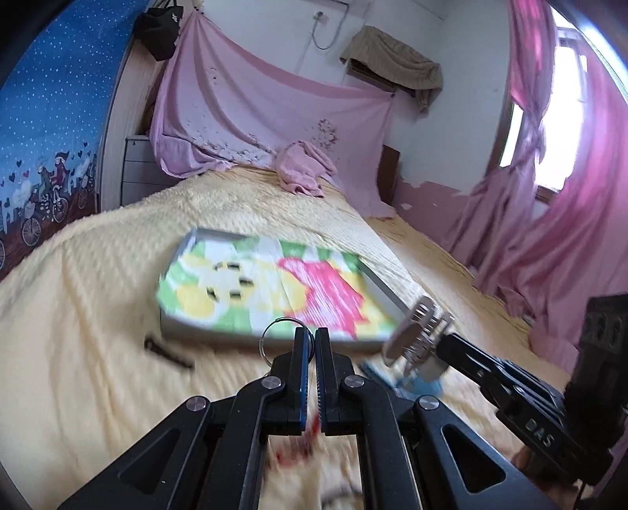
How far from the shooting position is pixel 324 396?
0.242ft

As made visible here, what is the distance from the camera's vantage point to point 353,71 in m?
1.341

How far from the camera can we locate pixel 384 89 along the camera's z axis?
1.440 metres

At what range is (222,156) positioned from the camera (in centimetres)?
112.1

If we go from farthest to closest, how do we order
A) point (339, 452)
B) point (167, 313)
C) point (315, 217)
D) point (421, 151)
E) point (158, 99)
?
1. point (421, 151)
2. point (158, 99)
3. point (315, 217)
4. point (167, 313)
5. point (339, 452)

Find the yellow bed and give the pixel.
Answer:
(79, 353)

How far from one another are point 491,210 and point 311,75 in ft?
4.932

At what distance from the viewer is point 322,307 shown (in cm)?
36.2

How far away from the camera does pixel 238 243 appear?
42.1 centimetres

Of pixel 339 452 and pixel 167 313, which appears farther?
pixel 167 313

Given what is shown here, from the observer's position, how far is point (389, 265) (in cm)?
63.2

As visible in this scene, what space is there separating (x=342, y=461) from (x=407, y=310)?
270 millimetres

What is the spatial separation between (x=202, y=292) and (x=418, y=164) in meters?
1.824

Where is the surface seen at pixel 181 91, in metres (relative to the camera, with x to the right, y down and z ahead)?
(-0.767, -1.087, 0.983)

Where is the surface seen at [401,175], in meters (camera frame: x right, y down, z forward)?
(0.749, -0.806, 1.780)

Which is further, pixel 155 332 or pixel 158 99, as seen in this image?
pixel 158 99

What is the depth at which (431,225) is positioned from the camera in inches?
55.21

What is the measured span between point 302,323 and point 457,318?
0.551 m

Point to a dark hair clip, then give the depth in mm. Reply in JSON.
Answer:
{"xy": [169, 355], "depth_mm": 190}

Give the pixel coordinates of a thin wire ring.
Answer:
(280, 336)
